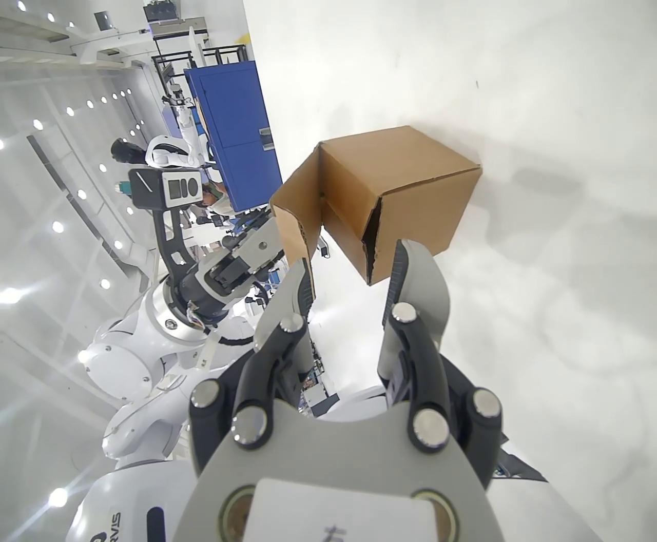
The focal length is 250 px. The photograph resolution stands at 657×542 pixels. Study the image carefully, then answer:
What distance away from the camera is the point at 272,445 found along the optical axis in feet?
0.179

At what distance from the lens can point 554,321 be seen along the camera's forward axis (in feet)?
0.498

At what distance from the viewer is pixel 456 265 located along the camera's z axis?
210 mm

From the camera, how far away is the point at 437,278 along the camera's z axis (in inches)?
3.54

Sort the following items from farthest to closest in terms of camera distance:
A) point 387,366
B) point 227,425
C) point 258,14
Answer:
point 258,14 → point 387,366 → point 227,425

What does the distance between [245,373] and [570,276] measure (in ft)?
0.576

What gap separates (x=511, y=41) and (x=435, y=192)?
0.083m

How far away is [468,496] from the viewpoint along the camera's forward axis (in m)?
0.045

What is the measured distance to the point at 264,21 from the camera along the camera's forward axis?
0.382 meters

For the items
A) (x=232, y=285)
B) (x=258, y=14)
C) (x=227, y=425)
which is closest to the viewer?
(x=227, y=425)

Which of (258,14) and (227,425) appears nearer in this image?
(227,425)

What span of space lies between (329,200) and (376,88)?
12.5 cm

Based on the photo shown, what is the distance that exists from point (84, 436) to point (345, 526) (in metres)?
4.824

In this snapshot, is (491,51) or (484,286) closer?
(491,51)

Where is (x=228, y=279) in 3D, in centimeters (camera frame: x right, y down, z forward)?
(-7.6, 1.5, 18.1)

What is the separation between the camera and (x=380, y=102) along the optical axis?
0.719 ft

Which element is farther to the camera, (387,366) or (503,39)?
(503,39)

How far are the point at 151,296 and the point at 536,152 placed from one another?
1.048ft

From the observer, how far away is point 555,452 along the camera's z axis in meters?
0.180

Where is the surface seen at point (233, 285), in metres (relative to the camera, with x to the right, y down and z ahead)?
(-0.076, 0.020, 0.193)

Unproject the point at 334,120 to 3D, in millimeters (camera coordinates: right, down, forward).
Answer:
(5, -170, 298)

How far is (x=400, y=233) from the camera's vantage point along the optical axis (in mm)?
150

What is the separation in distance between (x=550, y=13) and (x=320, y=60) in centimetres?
24.5
